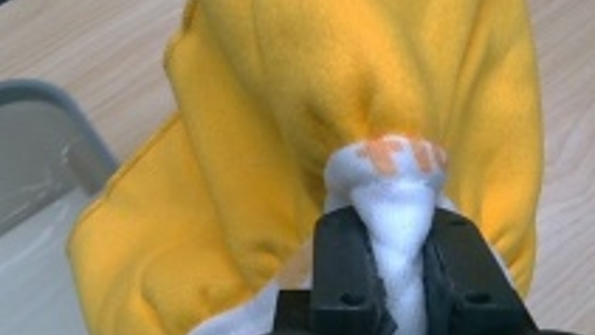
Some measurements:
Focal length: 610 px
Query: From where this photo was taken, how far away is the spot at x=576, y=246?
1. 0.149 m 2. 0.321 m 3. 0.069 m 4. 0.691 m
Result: 2
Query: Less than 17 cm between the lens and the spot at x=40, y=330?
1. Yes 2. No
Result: 2
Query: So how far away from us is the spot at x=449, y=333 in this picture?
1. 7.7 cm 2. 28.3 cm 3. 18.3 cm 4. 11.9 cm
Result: 1
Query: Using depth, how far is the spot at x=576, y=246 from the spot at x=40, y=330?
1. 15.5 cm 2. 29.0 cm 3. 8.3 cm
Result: 2
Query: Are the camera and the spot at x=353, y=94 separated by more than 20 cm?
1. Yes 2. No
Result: 2
